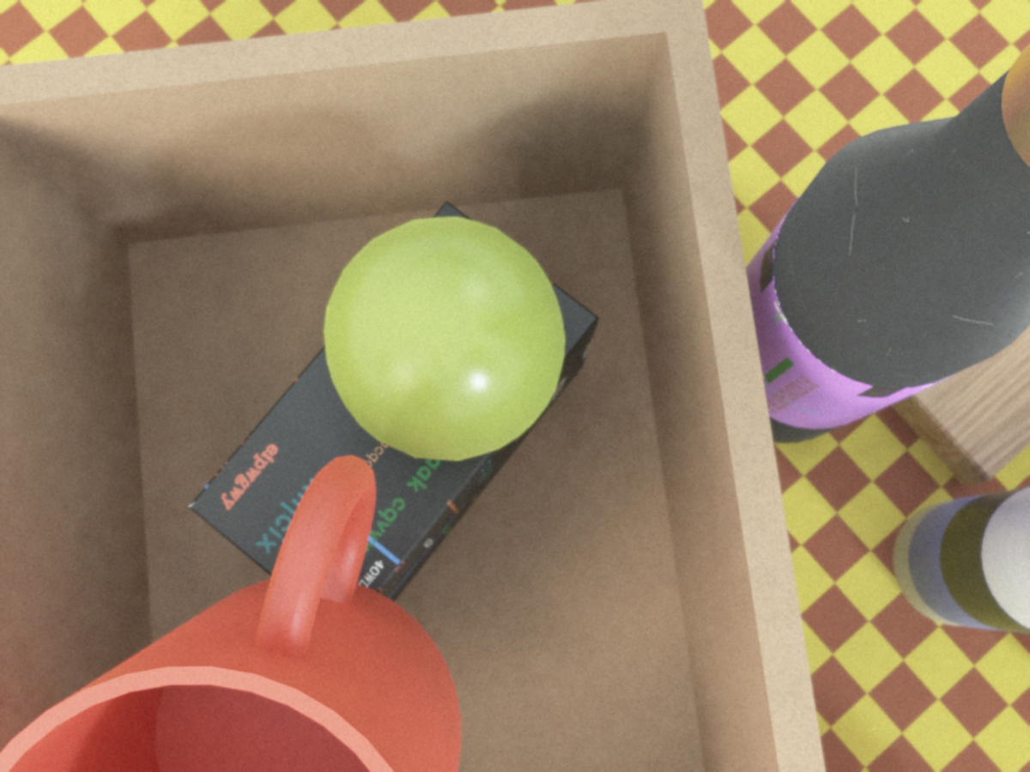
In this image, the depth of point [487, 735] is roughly 15 inches.
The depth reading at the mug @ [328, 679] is 8 inches.
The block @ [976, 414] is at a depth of 15 inches.
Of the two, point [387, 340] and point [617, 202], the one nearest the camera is point [387, 340].
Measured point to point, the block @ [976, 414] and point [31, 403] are 12 inches apart.
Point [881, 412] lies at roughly 15 inches from the camera.
